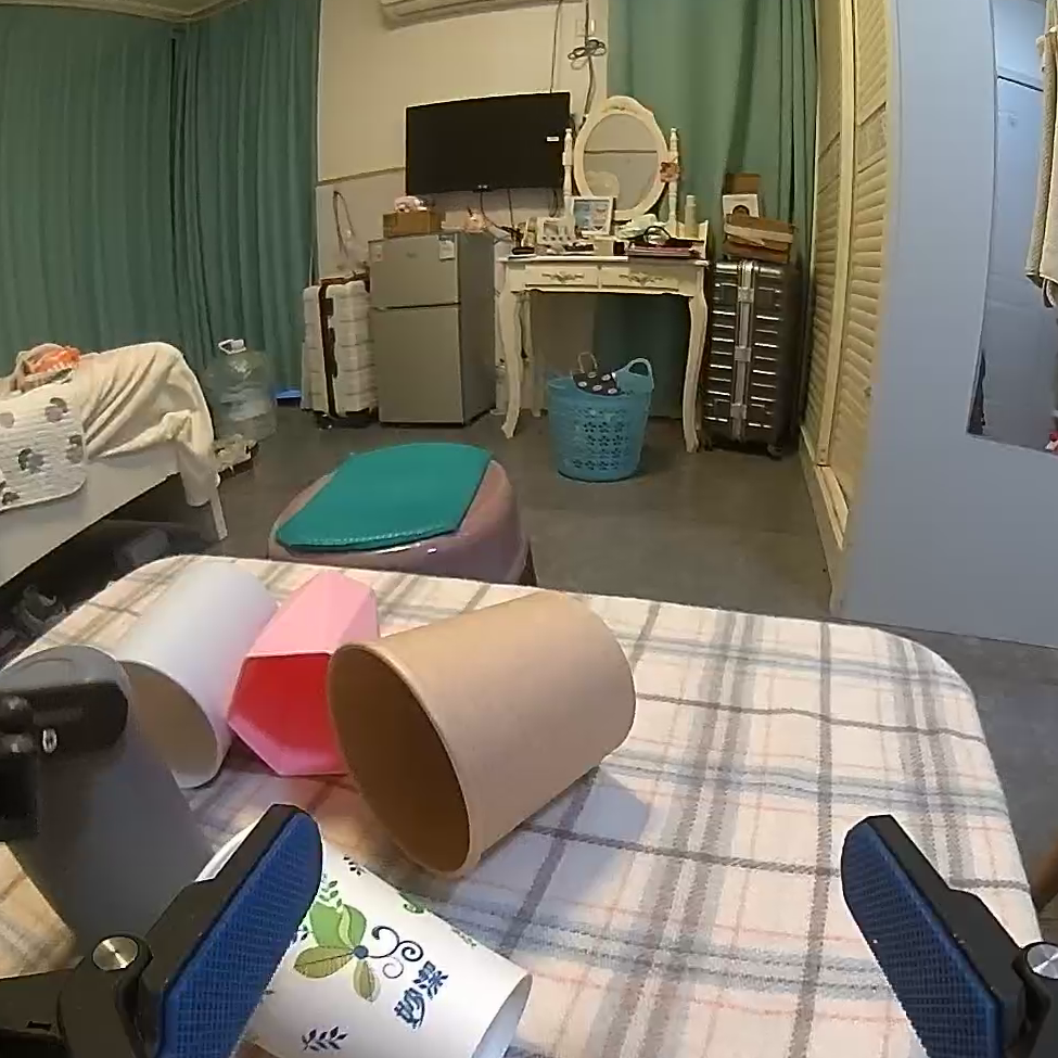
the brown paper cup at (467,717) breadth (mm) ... 73
